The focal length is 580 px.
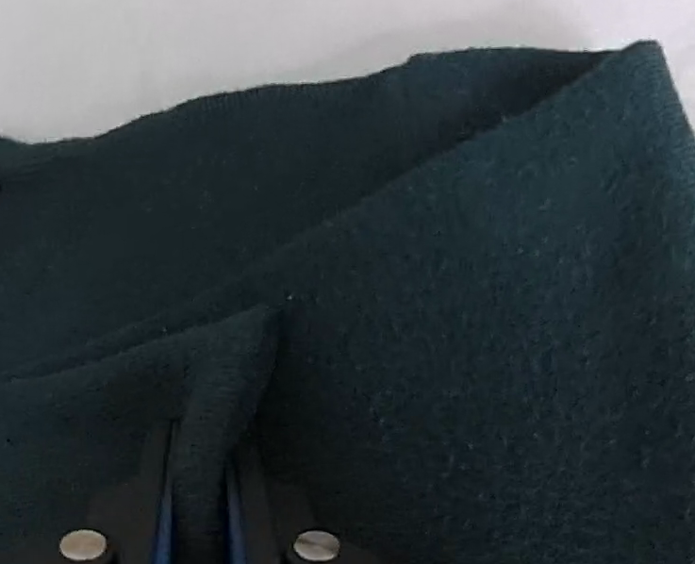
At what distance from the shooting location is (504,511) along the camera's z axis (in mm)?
97

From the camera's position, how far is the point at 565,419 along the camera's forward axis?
0.327 ft

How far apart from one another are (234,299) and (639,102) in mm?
103

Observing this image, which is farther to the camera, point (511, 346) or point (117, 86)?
point (117, 86)

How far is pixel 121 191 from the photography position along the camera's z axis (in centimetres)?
16.1

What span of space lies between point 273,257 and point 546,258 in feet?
0.20

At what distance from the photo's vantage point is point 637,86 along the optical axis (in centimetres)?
11.1

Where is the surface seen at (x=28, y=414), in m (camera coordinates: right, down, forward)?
(-0.085, 0.037, 0.137)

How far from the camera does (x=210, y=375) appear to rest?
0.12 m

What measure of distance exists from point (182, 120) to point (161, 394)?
83mm

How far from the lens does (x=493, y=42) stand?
152mm

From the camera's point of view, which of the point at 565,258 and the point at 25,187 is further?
the point at 25,187

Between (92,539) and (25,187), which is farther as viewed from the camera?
(25,187)

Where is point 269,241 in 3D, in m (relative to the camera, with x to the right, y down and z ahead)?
(-0.019, -0.010, 0.140)

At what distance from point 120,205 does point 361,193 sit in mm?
74

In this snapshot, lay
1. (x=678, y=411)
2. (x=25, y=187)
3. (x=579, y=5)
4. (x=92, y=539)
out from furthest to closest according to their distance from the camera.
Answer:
(x=25, y=187), (x=579, y=5), (x=678, y=411), (x=92, y=539)

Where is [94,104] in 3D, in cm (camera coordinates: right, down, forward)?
(-9.2, -6.8, 19.6)

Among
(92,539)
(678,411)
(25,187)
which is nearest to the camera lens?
(92,539)

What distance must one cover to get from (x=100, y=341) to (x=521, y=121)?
0.392 ft

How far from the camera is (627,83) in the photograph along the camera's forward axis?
11.2cm

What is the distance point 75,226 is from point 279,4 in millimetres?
105

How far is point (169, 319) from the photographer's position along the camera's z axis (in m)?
0.14

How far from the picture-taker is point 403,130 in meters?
0.14
